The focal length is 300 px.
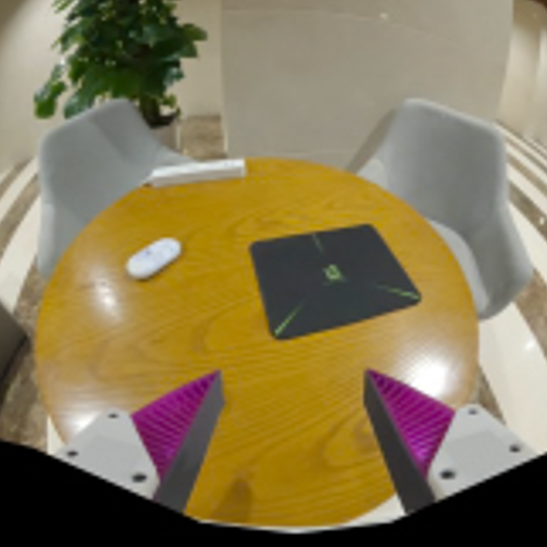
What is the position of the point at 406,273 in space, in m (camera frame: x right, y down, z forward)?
(0.228, 0.001, 0.479)

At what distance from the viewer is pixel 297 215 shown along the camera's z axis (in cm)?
58.9

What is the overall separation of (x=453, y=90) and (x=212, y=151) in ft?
6.967

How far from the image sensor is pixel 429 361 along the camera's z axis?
0.368 metres

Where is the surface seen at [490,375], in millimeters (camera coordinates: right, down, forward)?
(1075, 528, 1127)

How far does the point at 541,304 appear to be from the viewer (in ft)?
4.475

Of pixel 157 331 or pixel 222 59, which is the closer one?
pixel 157 331

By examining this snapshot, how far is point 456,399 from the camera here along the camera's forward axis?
12.76 inches

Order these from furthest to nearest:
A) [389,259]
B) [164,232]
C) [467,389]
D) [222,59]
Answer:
[222,59], [164,232], [389,259], [467,389]

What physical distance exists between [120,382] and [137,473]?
1.143 ft

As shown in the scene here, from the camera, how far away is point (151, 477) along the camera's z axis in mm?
66

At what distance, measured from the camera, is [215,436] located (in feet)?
1.034

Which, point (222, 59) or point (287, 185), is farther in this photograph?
point (222, 59)

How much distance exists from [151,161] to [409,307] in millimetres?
1163

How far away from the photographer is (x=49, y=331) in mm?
400

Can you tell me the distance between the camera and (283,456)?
0.298 m

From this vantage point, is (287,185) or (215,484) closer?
(215,484)

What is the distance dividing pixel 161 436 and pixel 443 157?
4.156ft

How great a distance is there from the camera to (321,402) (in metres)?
0.343

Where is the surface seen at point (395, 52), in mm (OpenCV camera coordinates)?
(474, -891, 870)

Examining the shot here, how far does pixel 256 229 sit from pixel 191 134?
2867mm

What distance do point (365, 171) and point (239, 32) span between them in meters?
0.699

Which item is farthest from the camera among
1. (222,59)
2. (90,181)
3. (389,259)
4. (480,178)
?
(90,181)
